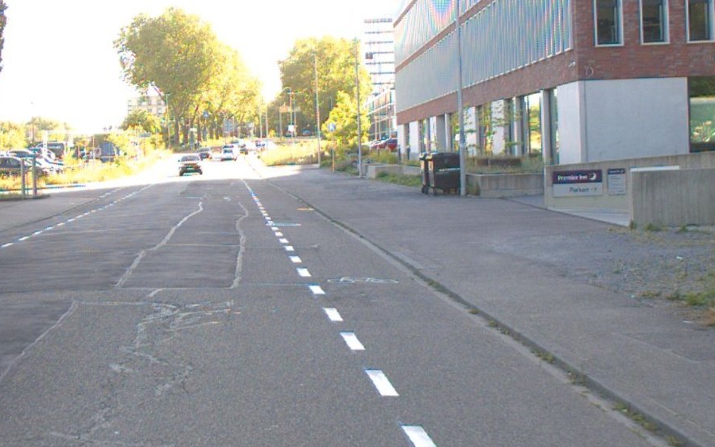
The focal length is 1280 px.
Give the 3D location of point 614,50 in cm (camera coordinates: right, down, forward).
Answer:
(762, -492, 3868)

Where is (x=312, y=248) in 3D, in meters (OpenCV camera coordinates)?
(-0.71, 0.38, 20.29)

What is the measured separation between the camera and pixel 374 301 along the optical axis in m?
13.5

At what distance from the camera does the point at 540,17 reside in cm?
4386

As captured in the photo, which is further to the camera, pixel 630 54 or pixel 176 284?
pixel 630 54

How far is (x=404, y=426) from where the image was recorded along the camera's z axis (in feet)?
23.9

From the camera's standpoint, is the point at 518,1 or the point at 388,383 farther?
the point at 518,1

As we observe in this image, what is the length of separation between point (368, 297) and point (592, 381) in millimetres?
4904

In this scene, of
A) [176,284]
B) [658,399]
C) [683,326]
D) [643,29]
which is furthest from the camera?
[643,29]

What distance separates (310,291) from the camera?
14.3 metres

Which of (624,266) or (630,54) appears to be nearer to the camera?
(624,266)

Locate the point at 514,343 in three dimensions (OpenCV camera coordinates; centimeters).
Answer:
(129, 94, 1083)

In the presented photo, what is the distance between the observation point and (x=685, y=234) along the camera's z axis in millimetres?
21505

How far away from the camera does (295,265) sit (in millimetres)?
17651

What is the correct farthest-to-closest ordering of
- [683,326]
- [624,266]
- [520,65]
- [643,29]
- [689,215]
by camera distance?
[520,65] > [643,29] > [689,215] > [624,266] > [683,326]

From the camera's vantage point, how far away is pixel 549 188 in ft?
106

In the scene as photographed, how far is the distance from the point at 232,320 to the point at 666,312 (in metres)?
3.93

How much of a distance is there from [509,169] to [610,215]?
12456 mm

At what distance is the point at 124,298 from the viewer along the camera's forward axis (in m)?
13.6

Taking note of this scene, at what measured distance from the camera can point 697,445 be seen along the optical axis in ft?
24.0

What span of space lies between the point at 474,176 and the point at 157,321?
29046 millimetres

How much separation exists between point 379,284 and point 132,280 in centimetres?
298

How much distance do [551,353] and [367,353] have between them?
149 cm
